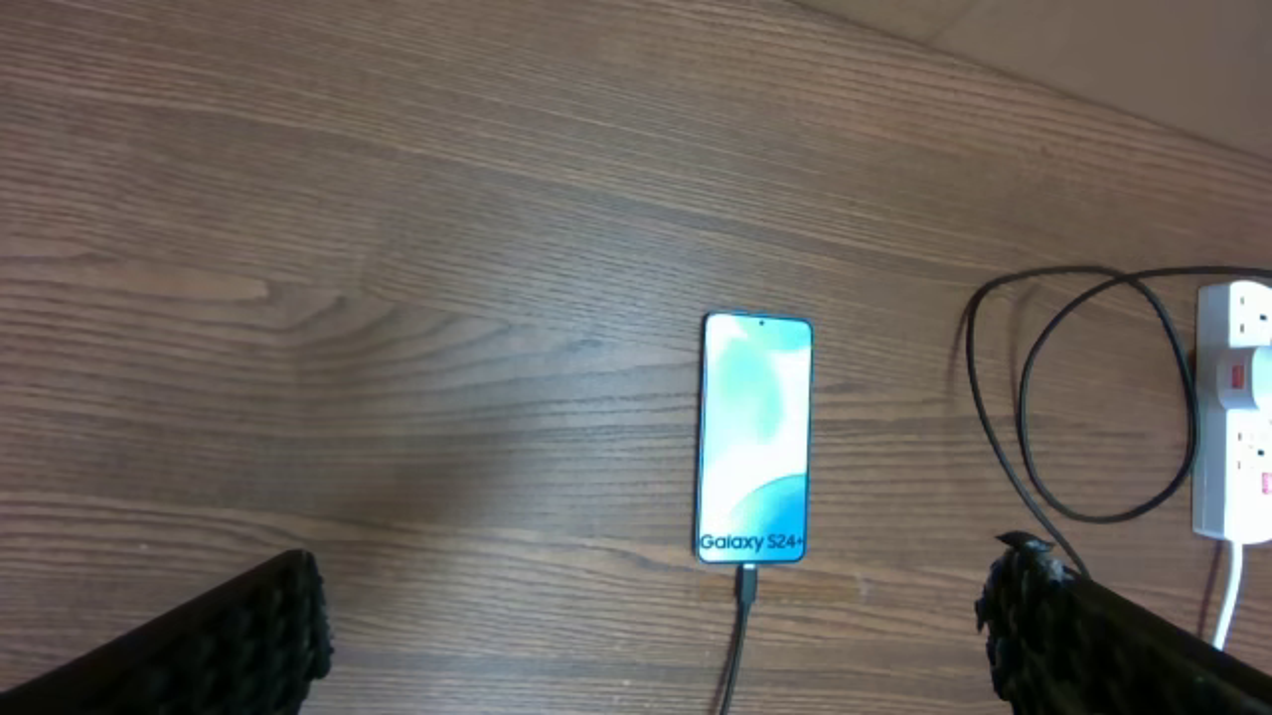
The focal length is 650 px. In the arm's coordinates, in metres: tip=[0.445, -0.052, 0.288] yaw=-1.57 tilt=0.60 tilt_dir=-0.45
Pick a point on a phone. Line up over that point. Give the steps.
Phone: pixel (756, 437)
Spot straight below the gripper: (490, 451)
Gap right in the image ~ 0.164 m
Gap up in the image ~ 0.007 m
Image right, in the arm's axes = (cos(yaw), sin(yaw)) = (cos(-1.57), sin(-1.57)) = (0.001, -1.000)
Image up, in the arm's axes = (-sin(yaw), cos(yaw)) = (1.000, 0.001)
Move = gap right * image right + gap up * image up = 0.164 * (0.001, -1.000) + 0.007 * (1.000, 0.001) = (0.007, -0.164) m
Goal = tip + move = (0.445, -0.052) + (0.007, -0.164) = (0.452, -0.216) m
Length of the move = sqrt(0.007**2 + (-0.164)**2) = 0.164 m
Lined up already (within 0.02 m)? 0.164 >= 0.02, so no
